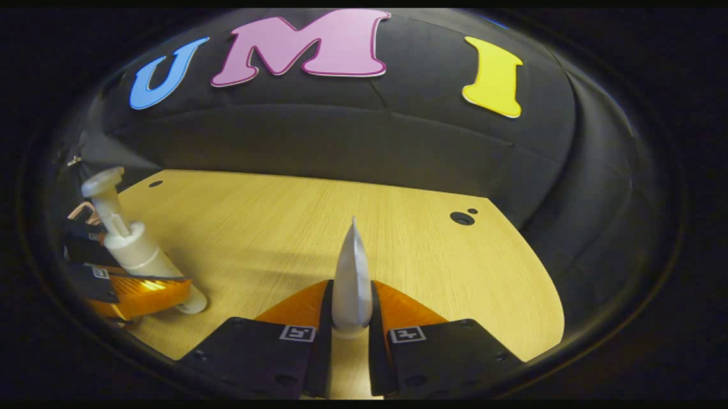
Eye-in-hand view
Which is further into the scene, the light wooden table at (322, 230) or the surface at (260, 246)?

the light wooden table at (322, 230)

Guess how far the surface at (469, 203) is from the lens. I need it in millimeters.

446 mm

